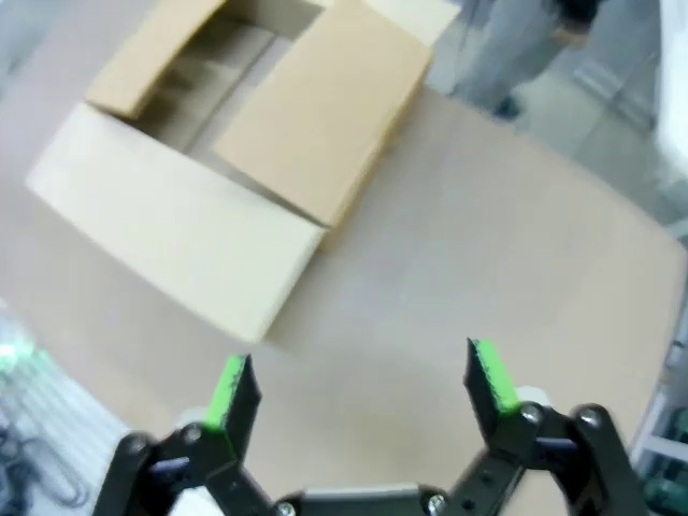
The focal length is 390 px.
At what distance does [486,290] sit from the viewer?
0.440m

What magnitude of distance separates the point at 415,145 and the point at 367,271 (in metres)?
0.174

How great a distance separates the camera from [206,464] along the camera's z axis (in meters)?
0.085

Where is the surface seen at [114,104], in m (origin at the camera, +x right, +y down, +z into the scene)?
(-0.255, -0.179, 0.356)

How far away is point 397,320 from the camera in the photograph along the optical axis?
437 millimetres

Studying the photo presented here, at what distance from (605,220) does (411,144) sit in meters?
0.291

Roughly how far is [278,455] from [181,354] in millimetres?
167

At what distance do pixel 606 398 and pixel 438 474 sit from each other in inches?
9.47

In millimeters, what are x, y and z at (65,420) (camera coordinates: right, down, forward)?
(-511, 282, 546)

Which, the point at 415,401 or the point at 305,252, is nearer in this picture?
the point at 305,252

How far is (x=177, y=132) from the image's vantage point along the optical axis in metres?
0.483

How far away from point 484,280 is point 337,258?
0.176 metres

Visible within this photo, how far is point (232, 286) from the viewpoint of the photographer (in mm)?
338

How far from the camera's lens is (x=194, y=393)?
429 mm

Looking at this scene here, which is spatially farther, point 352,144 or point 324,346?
point 324,346

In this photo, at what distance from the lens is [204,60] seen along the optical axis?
19.83 inches

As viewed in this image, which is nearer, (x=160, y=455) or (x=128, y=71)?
(x=160, y=455)

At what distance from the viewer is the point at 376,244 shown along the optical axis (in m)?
0.455

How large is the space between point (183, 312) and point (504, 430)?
1.406 ft

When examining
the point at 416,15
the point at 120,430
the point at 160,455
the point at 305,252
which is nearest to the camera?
the point at 160,455

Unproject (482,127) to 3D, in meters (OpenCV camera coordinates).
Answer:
(0.184, -0.187, 0.483)

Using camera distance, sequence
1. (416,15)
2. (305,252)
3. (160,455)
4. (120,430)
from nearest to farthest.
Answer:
(160,455) < (305,252) < (416,15) < (120,430)

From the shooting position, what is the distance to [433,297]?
17.38 inches
